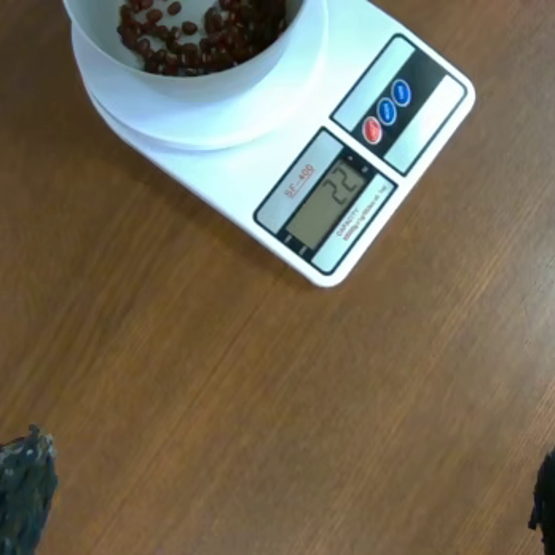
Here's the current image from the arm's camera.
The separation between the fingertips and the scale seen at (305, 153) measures 22.8 centimeters.
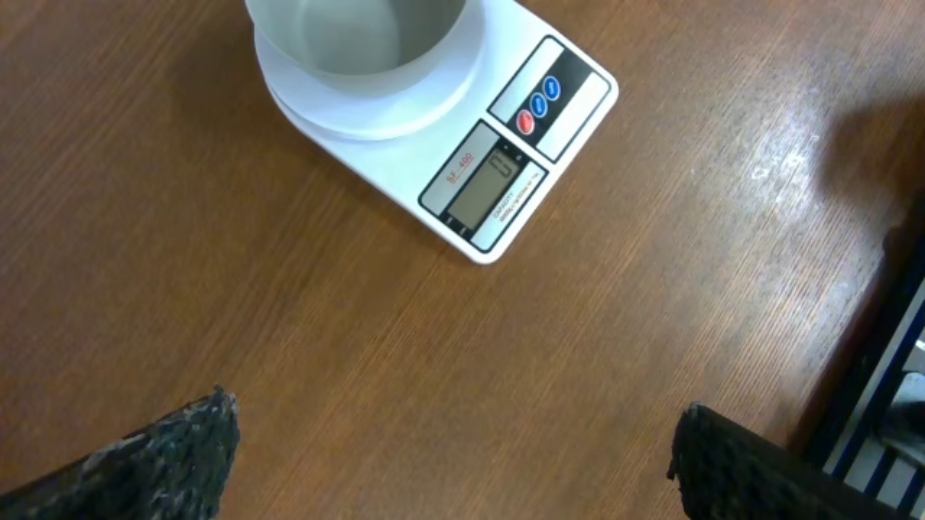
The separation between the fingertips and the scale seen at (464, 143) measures 22.8 centimeters.
